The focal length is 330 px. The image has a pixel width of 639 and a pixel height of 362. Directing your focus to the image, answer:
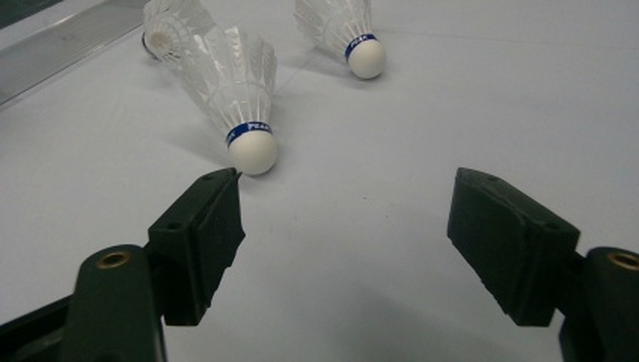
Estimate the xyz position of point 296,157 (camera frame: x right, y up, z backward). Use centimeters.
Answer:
(-1.3, 1.3, -19.0)

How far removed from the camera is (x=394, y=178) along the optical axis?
169 millimetres

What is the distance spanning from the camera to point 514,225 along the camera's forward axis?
0.237ft

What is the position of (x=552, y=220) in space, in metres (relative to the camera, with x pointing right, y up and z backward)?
(0.049, -0.008, -0.069)

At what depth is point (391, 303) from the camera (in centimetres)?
12.7

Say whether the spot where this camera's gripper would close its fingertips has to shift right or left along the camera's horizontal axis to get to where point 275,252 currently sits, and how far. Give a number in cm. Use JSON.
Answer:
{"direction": "left", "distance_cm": 2.9}

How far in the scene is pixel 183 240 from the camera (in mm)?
66

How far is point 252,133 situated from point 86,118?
0.18m

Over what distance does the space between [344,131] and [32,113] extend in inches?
10.79

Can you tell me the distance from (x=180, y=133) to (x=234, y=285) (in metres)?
0.13

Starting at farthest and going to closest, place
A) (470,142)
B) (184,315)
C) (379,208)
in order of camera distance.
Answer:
(470,142) → (379,208) → (184,315)

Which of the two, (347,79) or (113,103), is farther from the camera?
(113,103)

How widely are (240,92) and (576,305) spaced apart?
16.5 cm

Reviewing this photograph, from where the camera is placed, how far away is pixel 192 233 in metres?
0.07

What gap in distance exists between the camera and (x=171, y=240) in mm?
67

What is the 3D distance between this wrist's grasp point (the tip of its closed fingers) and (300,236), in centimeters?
4.9

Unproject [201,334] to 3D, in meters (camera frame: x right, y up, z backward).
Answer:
(-0.047, -0.061, -0.130)

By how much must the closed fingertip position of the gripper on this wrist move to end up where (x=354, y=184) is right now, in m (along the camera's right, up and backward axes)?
(0.010, 0.005, -0.057)

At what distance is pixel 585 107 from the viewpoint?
0.608ft

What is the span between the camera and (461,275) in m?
0.13

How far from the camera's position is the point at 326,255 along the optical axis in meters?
0.14

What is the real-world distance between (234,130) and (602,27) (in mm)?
274

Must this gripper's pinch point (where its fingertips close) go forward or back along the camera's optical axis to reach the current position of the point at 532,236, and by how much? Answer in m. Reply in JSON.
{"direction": "back", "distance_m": 0.044}

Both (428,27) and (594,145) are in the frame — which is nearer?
(594,145)

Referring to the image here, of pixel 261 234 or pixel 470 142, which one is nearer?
pixel 261 234

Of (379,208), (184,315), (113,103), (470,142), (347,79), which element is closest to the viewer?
(184,315)

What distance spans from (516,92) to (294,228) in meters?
0.16
